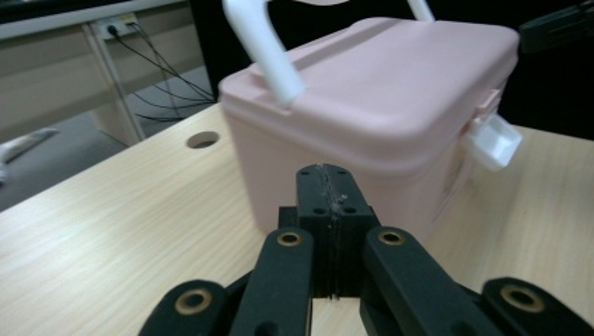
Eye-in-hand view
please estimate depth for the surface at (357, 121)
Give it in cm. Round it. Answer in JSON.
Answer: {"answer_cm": 16}
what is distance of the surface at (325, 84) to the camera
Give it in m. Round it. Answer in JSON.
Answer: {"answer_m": 0.18}
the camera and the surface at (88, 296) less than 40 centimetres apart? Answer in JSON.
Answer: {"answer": true}
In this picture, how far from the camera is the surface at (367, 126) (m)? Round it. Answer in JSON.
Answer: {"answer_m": 0.15}
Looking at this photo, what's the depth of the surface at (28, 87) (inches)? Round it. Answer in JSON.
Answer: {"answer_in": 46}
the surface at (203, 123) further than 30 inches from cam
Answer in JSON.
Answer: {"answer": false}
